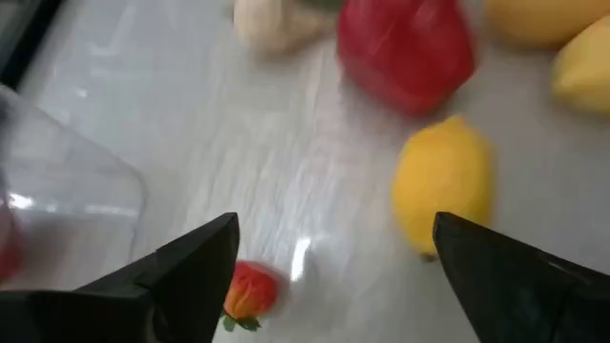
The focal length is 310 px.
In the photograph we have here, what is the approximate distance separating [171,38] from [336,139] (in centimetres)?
15.6

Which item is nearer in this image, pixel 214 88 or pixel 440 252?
pixel 440 252

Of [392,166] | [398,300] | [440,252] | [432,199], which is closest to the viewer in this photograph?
[440,252]

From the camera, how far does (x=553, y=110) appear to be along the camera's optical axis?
175mm

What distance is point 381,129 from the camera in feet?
0.62

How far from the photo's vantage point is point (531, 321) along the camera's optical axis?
0.214 feet

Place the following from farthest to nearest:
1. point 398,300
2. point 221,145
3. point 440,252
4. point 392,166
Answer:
point 221,145
point 392,166
point 398,300
point 440,252

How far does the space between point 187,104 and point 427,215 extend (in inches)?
6.84

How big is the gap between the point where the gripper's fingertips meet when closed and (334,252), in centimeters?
6.8

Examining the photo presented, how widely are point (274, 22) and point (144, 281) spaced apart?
18.1 cm

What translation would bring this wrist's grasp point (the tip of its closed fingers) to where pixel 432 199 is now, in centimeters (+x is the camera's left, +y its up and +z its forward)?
(-4.5, 0.8, 2.7)

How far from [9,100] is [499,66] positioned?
0.36 meters

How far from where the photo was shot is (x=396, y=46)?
0.15 metres

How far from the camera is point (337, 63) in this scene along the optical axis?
0.679 ft

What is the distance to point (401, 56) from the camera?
0.15m

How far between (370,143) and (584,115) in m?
0.12

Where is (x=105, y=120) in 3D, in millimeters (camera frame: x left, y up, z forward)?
(149, 40, 225)

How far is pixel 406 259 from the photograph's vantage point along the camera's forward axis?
0.542ft

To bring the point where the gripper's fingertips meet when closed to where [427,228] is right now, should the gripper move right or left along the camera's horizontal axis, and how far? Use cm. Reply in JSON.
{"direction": "right", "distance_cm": 4.4}

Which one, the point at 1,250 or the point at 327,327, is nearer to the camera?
the point at 327,327

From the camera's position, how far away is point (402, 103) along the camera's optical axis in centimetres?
17.2

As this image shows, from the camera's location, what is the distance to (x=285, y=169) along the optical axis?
7.53 inches

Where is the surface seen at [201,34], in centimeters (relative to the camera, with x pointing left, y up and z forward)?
(8.1, 10.6, 23.3)

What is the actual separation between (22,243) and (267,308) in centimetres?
17.9

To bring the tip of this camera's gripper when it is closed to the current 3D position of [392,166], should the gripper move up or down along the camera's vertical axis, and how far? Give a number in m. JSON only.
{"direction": "up", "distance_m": 0.024}

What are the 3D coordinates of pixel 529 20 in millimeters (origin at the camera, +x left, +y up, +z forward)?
(-129, 90, 178)

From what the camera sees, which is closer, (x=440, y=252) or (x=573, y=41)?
(x=440, y=252)
